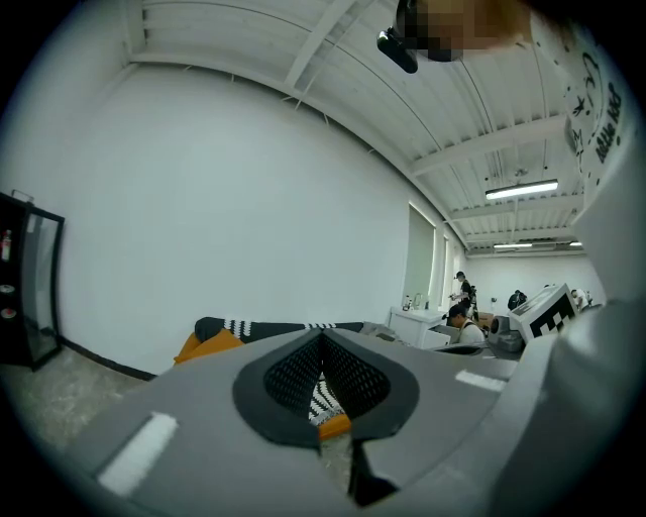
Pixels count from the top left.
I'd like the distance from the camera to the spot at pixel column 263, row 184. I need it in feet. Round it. It's 3 ft away.
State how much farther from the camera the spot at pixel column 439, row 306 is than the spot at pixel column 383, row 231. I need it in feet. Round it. Just about 4 ft.
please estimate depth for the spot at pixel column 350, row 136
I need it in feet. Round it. I'd say 5 ft.
